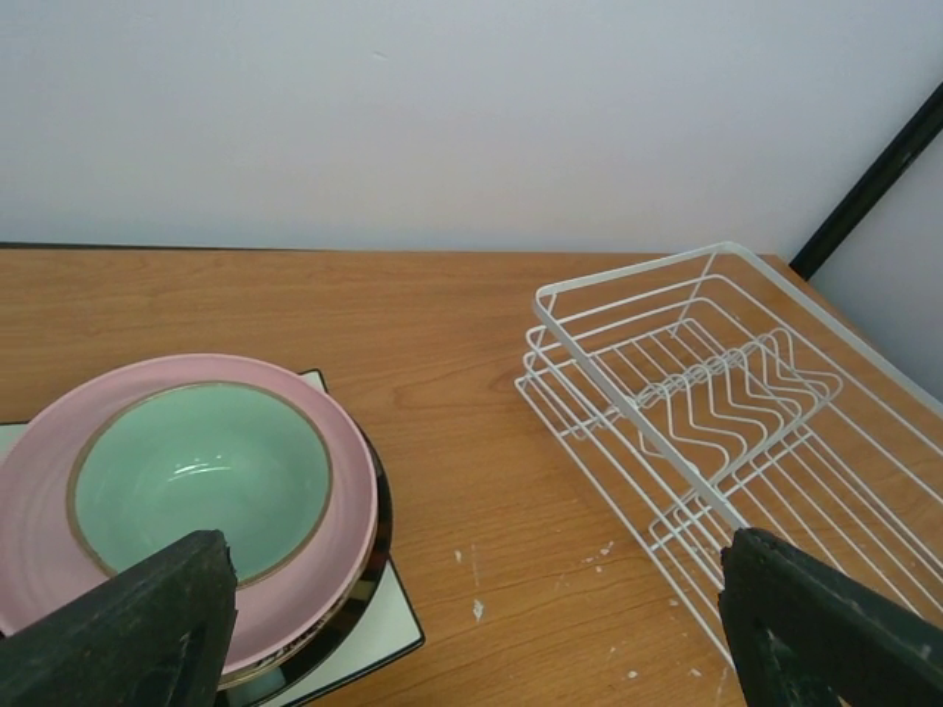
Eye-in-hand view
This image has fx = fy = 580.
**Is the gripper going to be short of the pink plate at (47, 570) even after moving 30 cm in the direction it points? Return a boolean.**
False

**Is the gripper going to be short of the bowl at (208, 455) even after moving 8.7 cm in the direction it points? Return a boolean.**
True

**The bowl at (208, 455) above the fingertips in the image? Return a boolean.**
True.

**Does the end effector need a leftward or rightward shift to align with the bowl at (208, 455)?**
Left.

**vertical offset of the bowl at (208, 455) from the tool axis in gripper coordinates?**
Down: 11.5 cm.

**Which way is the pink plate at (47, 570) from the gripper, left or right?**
Left.

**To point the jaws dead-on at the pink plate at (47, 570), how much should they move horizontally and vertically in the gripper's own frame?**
Left: 21.4 cm, down: 14.7 cm.

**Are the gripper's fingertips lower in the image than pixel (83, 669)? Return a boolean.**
False.

